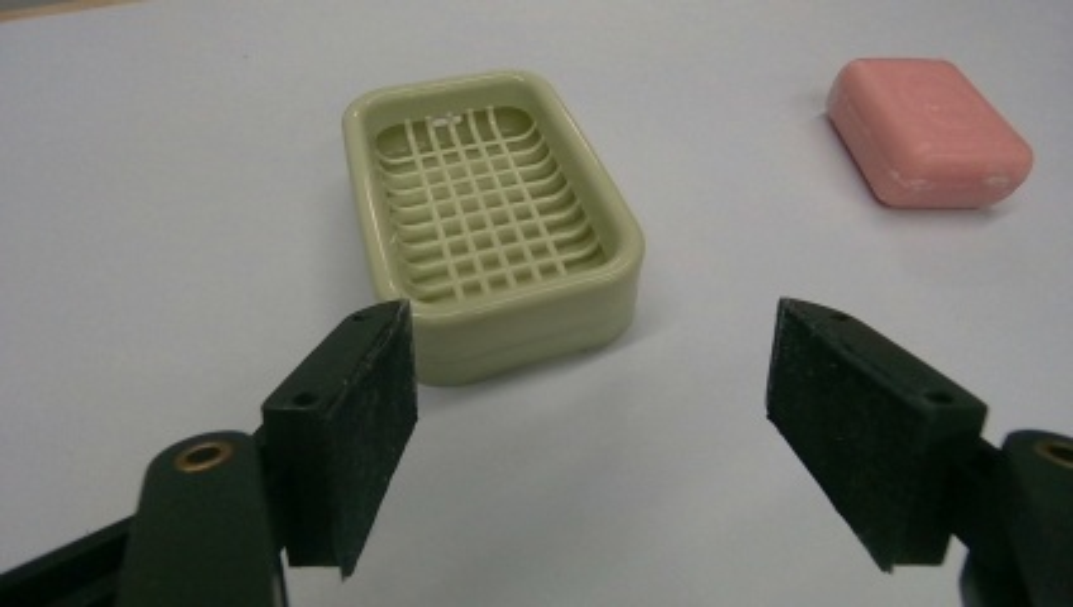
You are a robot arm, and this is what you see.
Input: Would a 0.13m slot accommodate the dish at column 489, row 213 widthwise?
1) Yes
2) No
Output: 1
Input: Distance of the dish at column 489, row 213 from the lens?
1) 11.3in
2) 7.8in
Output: 2
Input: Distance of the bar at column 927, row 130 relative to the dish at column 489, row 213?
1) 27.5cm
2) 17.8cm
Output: 2
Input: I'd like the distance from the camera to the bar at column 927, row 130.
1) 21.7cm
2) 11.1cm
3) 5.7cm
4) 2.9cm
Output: 1
